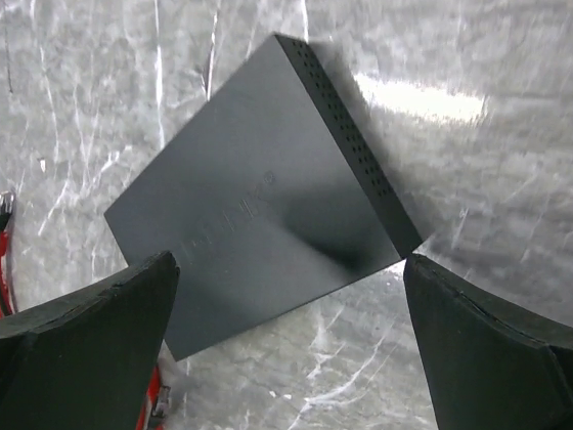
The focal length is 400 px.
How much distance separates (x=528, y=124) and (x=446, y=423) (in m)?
0.10

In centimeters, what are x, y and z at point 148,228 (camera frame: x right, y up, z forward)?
(-7.6, -0.8, 22.6)

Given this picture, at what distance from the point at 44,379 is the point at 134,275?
0.04m

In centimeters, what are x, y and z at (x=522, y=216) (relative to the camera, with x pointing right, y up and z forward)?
(8.4, -0.1, 13.9)

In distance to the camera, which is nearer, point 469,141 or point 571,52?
point 571,52

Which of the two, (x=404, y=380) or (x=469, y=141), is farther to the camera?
(x=404, y=380)

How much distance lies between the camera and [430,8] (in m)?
0.14

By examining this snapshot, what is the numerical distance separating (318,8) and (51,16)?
216mm

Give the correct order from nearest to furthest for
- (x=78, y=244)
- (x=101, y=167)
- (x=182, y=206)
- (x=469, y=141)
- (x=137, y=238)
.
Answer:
(x=469, y=141) < (x=182, y=206) < (x=137, y=238) < (x=101, y=167) < (x=78, y=244)

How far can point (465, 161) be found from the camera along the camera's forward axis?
0.481 ft

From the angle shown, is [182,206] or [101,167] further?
[101,167]

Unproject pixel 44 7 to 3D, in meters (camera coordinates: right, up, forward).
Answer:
(-0.169, 0.145, 0.285)

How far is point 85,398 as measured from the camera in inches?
3.60

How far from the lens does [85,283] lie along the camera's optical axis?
0.33 m

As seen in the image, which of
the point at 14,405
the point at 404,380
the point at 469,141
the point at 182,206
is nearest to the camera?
the point at 14,405

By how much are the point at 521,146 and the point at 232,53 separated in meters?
0.14

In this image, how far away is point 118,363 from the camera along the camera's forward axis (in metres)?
0.11

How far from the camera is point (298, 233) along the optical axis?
16.7 cm

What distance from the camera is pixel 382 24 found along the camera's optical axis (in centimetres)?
15.4

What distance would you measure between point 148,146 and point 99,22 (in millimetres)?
85

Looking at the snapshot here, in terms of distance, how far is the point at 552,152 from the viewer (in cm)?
13.0

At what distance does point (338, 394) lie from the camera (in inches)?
8.03

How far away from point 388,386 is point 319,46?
0.512 ft
